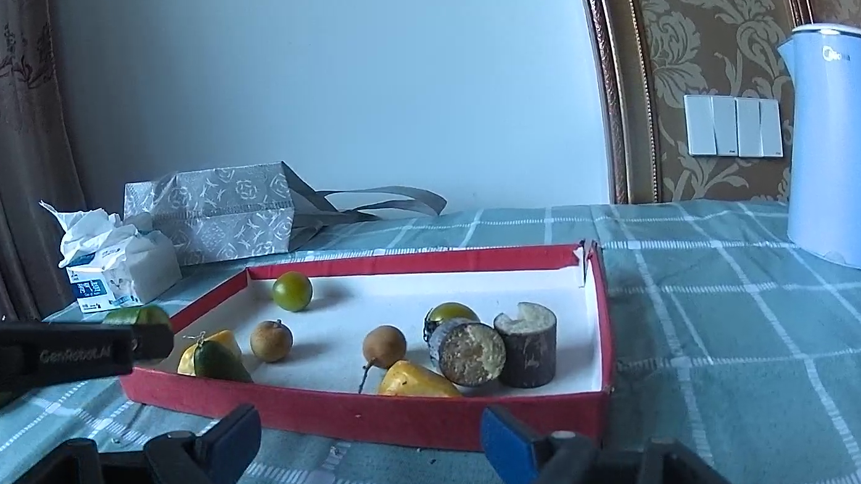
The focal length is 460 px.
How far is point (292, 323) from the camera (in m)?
0.38
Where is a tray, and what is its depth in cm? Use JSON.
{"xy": [306, 393], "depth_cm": 21.8}
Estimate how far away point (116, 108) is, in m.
0.95
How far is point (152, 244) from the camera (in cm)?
53.7
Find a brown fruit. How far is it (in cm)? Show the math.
Location: (271, 340)
Edge pixels: (271, 320), (271, 362)
Size in the image = 362 − 320 = 42 px
Actual size ≈ 2.9 cm
Distance = focal length × actual size ÷ size in the image = 460 × 2.9 ÷ 42 = 31.8 cm
